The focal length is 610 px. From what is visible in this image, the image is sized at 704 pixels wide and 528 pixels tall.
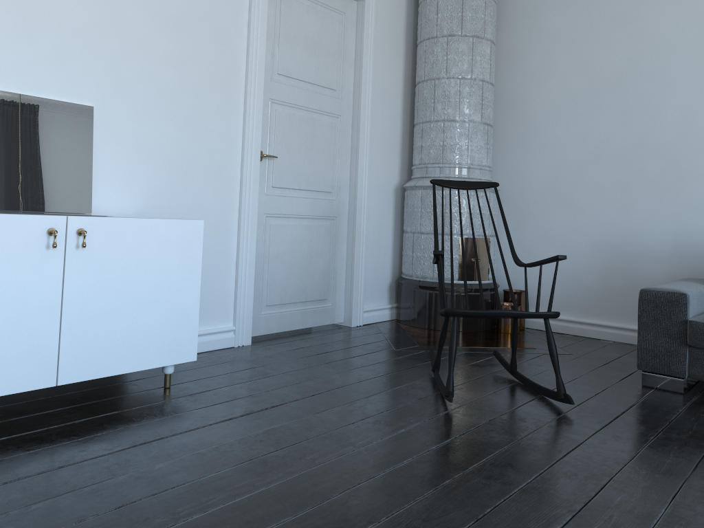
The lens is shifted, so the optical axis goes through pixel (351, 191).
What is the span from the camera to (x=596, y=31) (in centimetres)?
436

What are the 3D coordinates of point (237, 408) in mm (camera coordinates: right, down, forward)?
(-451, 852, 2385)

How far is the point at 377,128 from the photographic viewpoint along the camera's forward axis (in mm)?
4531

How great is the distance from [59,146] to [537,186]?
3294mm

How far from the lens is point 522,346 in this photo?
3.84 m

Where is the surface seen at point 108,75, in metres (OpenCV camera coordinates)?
(-1.17, -0.56, 2.91)

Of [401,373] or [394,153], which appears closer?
[401,373]

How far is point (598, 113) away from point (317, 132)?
201cm

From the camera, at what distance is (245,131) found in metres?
3.53

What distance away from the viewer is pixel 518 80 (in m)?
4.73

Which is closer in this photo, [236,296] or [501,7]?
[236,296]

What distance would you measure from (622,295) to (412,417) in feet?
7.91

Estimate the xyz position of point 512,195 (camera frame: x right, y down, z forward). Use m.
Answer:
(1.25, 0.03, 4.70)

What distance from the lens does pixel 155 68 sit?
3102mm

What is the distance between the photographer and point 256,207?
3.59 metres

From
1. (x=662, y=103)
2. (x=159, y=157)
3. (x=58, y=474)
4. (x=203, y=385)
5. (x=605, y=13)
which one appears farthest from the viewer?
(x=605, y=13)

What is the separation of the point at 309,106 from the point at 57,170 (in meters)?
1.77

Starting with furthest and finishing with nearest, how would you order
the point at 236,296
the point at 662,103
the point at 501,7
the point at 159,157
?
the point at 501,7, the point at 662,103, the point at 236,296, the point at 159,157

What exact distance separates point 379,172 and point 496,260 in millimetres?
1166

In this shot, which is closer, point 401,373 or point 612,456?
point 612,456

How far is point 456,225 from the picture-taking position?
431 cm

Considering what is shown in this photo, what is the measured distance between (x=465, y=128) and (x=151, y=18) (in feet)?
7.55

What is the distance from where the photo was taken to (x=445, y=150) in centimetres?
441
